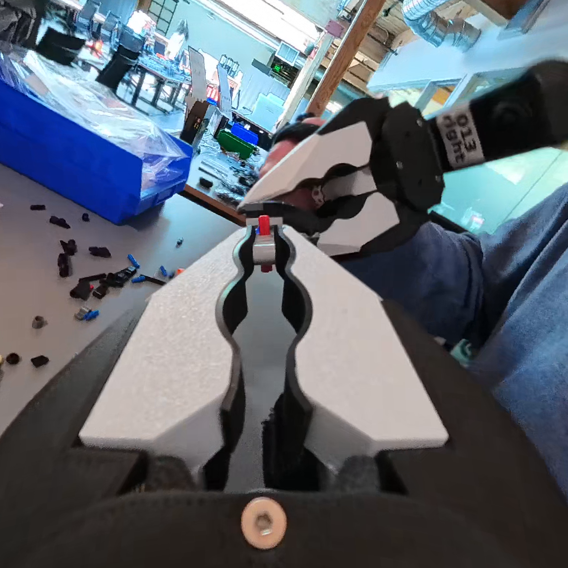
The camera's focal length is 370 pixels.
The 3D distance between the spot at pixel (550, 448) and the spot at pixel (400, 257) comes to 192 mm.
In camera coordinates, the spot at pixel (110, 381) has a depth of 73 mm.
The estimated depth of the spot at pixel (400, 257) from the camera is 363 mm.
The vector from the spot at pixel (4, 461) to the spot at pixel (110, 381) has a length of 20 mm.
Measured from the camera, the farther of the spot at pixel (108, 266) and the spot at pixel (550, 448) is the spot at pixel (108, 266).
